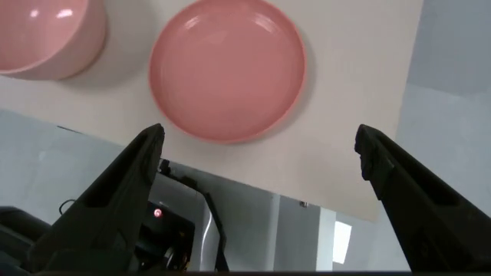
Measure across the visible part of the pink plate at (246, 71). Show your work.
True size ≈ 17.2 cm
Edges: (149, 71), (304, 71)
Apparent size = 304 − 149 = 155 px
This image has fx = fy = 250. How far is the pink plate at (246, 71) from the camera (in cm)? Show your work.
Distance = focal length × true size ÷ apparent size = 250 × 17.2 ÷ 155 = 27.7 cm
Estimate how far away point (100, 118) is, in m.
0.299
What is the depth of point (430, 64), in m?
0.855
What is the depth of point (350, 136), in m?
0.264
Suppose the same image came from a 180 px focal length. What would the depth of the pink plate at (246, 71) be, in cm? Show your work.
Distance = focal length × true size ÷ apparent size = 180 × 17.2 ÷ 155 = 20.0 cm
